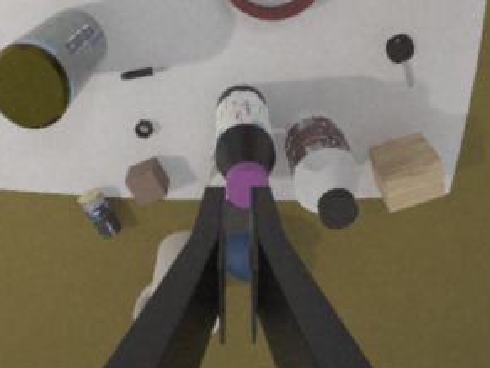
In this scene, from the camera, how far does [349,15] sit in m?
0.412

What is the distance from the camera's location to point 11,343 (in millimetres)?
647

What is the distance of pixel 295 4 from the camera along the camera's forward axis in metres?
0.385

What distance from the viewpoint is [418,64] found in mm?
440

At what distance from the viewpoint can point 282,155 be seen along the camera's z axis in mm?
486

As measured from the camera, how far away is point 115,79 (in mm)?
437
